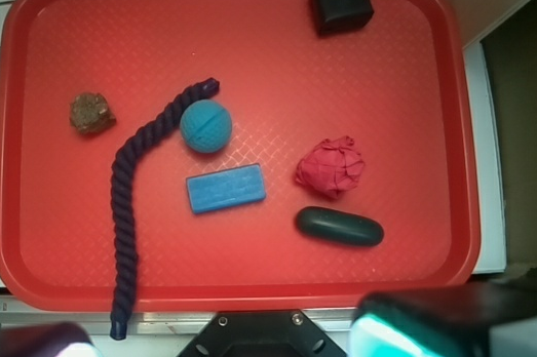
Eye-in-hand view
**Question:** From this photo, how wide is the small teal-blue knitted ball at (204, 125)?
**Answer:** 39 millimetres

